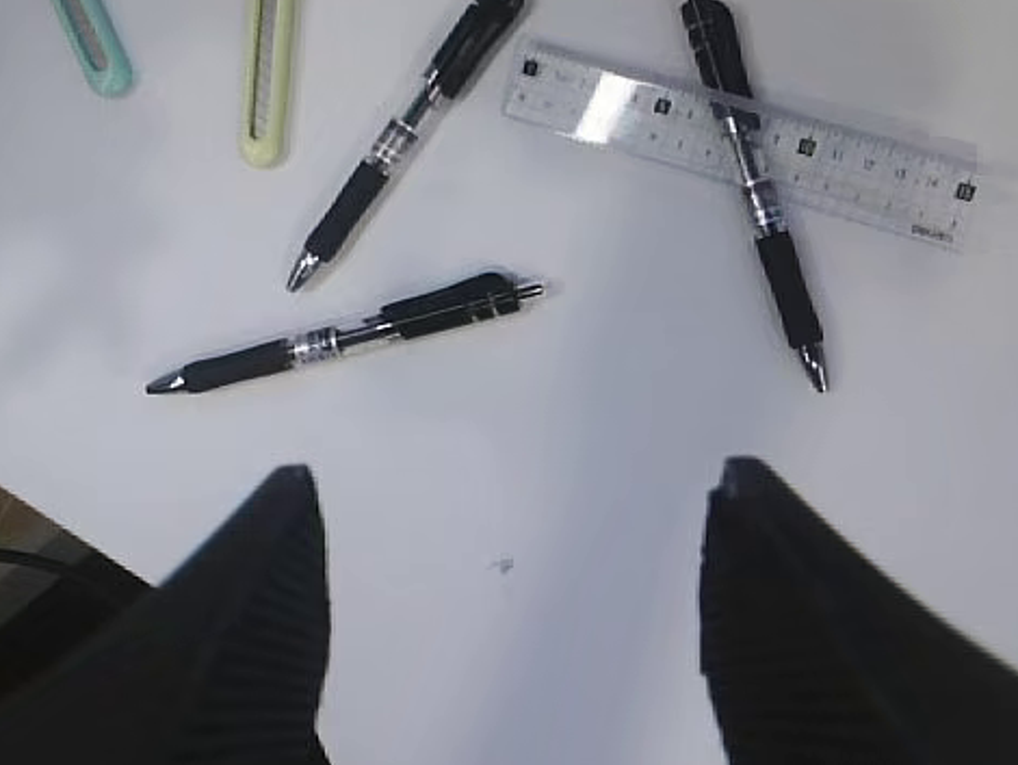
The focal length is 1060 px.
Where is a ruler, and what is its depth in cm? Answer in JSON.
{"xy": [906, 185], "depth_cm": 34.6}
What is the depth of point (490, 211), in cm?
37.9
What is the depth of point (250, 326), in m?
0.391
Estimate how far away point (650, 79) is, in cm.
37.2
